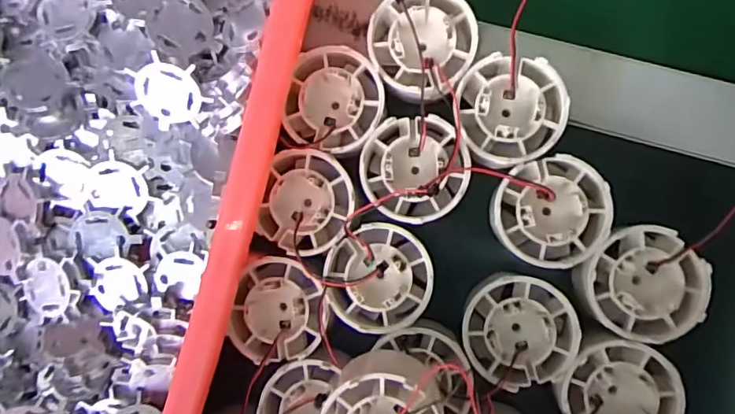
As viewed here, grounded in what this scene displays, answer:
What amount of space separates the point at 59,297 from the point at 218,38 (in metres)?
0.164

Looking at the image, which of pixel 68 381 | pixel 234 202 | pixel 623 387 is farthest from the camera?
pixel 68 381

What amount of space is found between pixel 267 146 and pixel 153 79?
0.085m

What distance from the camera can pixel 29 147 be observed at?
0.932 ft

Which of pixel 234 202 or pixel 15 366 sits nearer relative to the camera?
pixel 234 202

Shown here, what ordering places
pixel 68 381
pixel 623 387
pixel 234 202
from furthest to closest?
pixel 68 381
pixel 623 387
pixel 234 202

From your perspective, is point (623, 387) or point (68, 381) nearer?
point (623, 387)

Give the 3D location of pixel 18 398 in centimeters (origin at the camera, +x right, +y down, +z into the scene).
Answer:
(-18.8, 10.3, 28.7)

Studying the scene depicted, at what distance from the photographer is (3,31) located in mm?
288

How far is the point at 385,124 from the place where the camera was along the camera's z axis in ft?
0.839

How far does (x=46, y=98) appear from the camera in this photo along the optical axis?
0.917ft

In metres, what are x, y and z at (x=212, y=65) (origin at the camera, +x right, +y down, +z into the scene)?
(-0.082, -0.074, 0.280)

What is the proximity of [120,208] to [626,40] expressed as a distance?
34.2cm

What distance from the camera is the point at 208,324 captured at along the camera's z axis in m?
0.223

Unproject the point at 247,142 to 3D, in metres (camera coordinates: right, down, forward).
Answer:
(-0.050, -0.027, 0.221)

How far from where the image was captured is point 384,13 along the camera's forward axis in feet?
0.847

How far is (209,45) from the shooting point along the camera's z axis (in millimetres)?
273

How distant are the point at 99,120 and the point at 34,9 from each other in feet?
0.213

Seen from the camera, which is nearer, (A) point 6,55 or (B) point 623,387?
(B) point 623,387

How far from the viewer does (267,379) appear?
0.260 m

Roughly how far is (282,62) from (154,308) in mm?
147

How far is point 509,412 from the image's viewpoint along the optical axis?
0.273 meters

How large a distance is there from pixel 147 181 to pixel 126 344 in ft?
0.283
